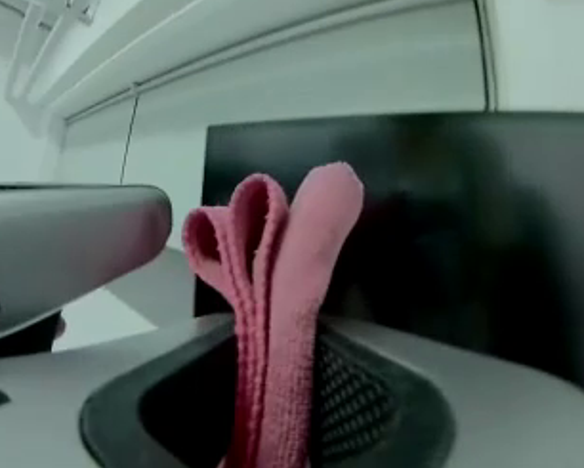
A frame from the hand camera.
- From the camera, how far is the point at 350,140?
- 0.6 ft.
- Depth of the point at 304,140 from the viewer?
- 0.7 ft.
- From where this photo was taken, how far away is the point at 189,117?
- 4.1 ft.
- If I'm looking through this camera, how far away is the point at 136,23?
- 3.8 ft.
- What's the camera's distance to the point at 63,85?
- 6.7 ft.
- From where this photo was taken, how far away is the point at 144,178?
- 4.8 ft.
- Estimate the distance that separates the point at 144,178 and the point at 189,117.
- 1.6 ft.
